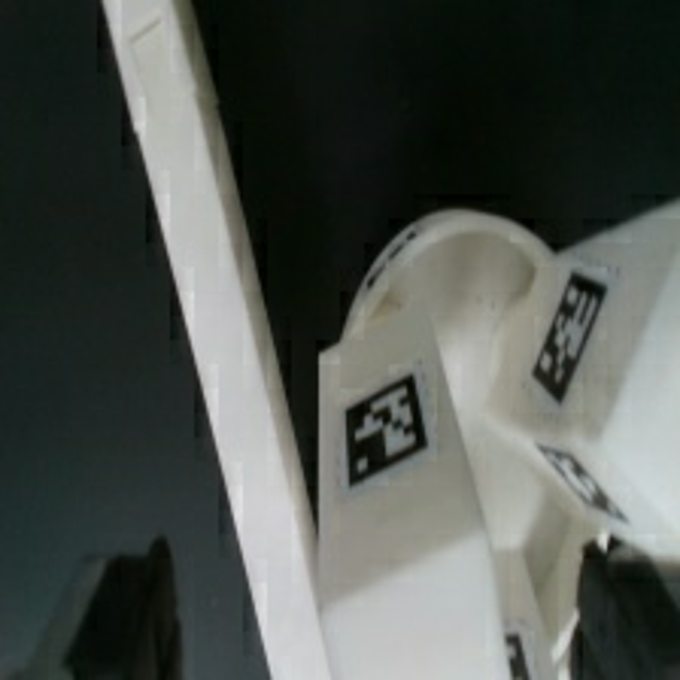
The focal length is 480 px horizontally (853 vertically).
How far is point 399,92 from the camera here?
18.4 centimetres

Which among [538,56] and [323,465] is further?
[538,56]

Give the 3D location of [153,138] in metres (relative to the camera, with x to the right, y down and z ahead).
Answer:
(-0.062, -0.036, 0.156)

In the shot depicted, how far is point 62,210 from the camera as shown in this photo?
0.618 ft

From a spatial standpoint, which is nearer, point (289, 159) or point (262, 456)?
point (262, 456)

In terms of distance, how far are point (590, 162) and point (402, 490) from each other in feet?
0.42

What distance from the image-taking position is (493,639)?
9.8 centimetres

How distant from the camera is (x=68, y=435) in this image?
197 mm

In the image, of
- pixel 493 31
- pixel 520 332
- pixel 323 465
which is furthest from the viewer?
pixel 493 31

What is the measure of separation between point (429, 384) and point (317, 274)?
7.6 centimetres

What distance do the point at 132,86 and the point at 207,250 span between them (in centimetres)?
3.7

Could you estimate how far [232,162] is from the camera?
18.7 centimetres

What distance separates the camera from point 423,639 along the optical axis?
0.10m

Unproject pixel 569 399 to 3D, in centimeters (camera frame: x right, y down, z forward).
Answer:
(5.6, 0.9, 12.0)

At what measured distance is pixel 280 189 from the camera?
18.8 centimetres

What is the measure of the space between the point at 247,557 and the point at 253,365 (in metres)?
0.04

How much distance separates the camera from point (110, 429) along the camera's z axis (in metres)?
0.20

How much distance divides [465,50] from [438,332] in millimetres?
61

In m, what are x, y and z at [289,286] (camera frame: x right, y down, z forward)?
(-0.022, -0.011, 0.191)

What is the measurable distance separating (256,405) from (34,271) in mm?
100

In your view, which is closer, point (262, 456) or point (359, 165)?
point (262, 456)

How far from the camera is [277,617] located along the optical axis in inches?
6.76

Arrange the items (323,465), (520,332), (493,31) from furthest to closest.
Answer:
(493,31) > (520,332) > (323,465)
